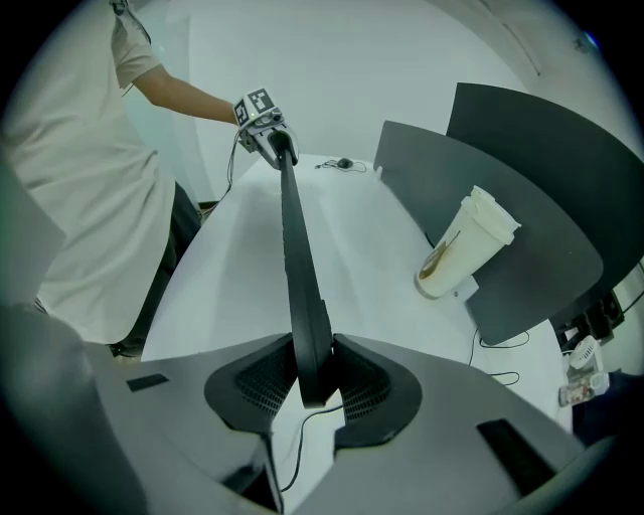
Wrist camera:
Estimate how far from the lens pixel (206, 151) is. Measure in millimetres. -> About 1100 mm from the camera.
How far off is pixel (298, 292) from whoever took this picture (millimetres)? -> Close to 109 mm.
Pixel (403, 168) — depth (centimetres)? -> Roughly 44.3 cm from the viewpoint.
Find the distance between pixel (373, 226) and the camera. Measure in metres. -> About 0.379 m.
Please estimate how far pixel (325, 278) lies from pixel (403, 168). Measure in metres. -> I get 0.473 m.
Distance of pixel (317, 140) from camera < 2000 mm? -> Yep.
